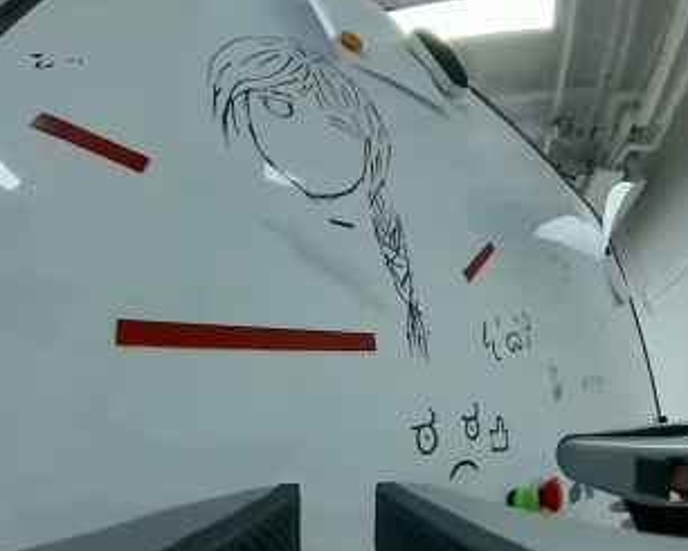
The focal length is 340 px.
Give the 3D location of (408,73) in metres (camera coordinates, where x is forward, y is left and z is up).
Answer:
(0.395, -0.080, 0.252)

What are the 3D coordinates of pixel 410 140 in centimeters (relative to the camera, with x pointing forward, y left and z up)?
(31.8, -6.3, 13.0)

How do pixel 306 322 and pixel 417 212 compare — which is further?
pixel 417 212

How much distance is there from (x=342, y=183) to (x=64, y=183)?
16.3 cm

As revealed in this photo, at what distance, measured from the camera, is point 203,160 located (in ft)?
0.565

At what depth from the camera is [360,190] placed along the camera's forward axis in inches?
9.40

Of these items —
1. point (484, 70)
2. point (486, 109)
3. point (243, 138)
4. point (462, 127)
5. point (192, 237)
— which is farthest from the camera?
point (484, 70)

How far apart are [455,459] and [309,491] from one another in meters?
0.102

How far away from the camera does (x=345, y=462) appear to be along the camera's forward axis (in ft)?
0.475

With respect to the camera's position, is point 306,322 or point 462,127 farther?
point 462,127

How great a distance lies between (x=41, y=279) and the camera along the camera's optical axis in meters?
0.105

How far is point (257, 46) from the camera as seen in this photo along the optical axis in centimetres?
24.9

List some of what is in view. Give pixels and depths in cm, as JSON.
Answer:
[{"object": "green magnet", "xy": [520, 495], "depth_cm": 19.2}]

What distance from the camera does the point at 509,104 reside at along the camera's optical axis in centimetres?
243.8

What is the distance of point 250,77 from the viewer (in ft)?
0.741

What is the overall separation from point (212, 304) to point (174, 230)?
4.0cm

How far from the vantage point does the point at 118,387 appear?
106mm

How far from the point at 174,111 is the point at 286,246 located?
0.339 ft
